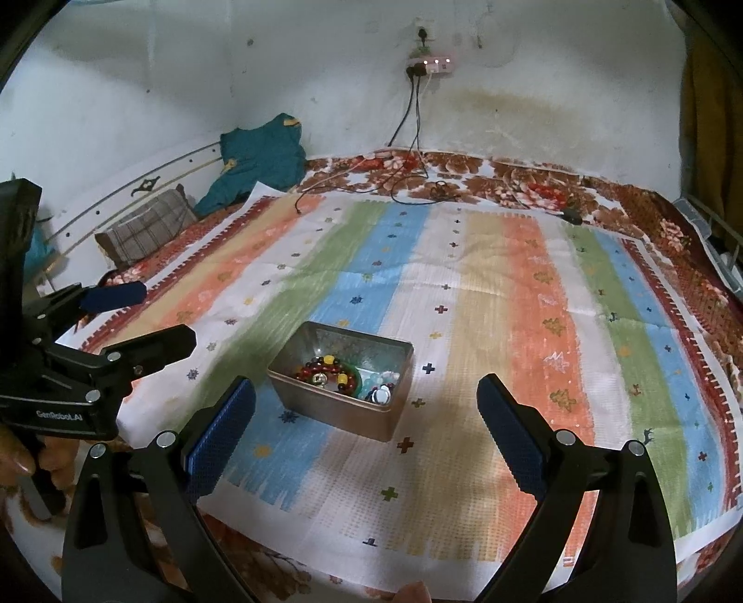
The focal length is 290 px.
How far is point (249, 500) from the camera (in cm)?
21.3
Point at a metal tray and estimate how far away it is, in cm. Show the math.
Position in the image: (372, 352)
Endpoints: (326, 423), (352, 330)
Size in the image = sqrt((352 - 326)**2 + (423 - 330)**2) = 97 px
Real size ~ 11.2 cm
Distance = focal length * real size / size in the image = 290 * 11.2 / 97 = 33.5 cm
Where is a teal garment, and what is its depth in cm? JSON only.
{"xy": [267, 153], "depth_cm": 101.1}
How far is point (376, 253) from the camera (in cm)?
59.0
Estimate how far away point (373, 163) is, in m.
1.029
